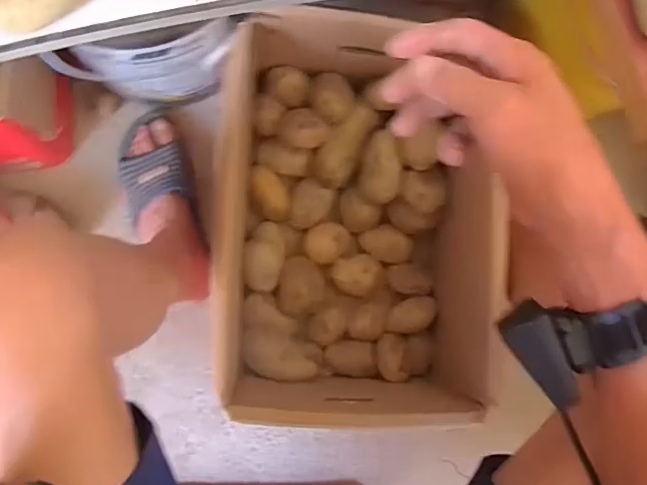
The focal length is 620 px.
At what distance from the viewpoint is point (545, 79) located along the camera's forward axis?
30.5 cm

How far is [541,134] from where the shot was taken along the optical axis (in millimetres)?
298

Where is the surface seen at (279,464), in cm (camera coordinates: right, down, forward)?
(-6.3, 31.0, 81.2)

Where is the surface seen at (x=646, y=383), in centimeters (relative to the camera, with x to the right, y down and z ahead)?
(18.2, 8.9, 31.4)

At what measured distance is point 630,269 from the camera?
0.974ft

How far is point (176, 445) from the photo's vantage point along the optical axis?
78.8 cm

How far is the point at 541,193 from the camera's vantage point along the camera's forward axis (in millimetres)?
304

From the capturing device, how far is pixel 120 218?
2.554 ft

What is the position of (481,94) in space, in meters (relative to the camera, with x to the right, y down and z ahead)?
(0.085, -0.078, 0.313)

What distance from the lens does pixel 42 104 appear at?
639mm

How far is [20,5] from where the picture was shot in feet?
1.261

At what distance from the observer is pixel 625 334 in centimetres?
30.4
